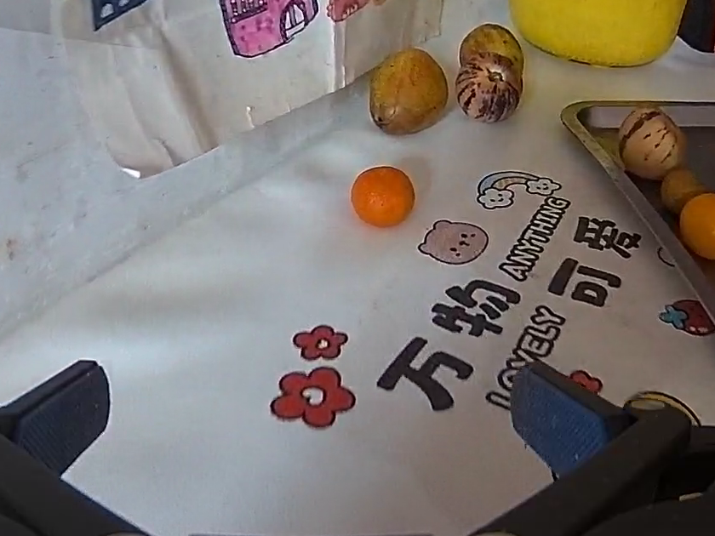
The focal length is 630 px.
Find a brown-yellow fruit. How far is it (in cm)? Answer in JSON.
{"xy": [408, 90], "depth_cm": 40.6}
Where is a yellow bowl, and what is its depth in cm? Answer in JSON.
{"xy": [594, 18], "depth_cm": 49.0}
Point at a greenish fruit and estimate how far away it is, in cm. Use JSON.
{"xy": [489, 46], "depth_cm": 46.8}
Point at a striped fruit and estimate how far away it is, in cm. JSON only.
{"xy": [488, 90], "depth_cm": 41.8}
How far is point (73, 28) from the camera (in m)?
0.257
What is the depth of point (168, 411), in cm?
23.0
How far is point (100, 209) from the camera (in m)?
0.301
